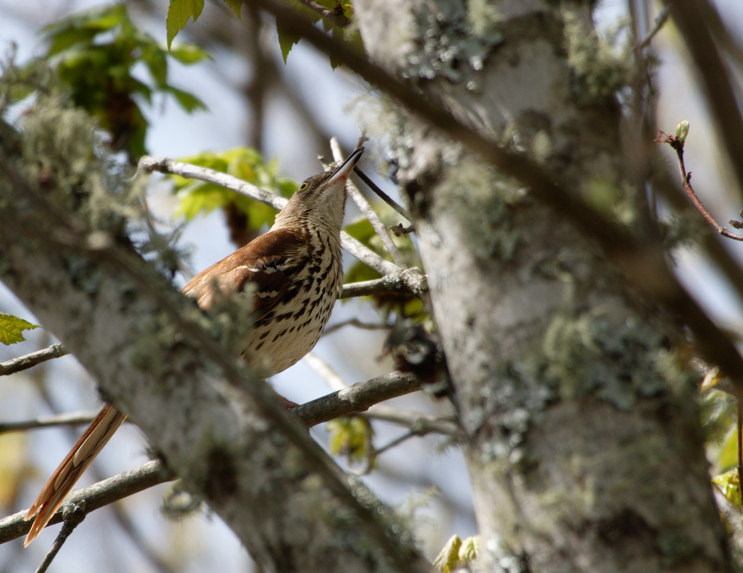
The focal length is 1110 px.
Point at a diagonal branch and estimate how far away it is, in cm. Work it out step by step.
Position in the image: (258, 196)
Opposite edges: (142, 157), (398, 269)
Size in the image = √((398 - 142)² + (269 - 157)²) = 279 px
Physical size ≈ 13.7 cm
Depth = focal length × physical size / size in the image = 1110 × 13.7 / 279 = 54.5 cm
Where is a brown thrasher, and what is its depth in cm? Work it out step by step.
Position in the image: (277, 311)
Opposite edges: (27, 537), (362, 150)
Size in the image = √((362 - 27)² + (537 - 150)²) = 512 px
Physical size ≈ 27.8 cm
Depth = focal length × physical size / size in the image = 1110 × 27.8 / 512 = 60.3 cm
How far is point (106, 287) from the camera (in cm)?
33.7
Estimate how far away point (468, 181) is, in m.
0.339
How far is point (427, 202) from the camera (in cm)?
34.9
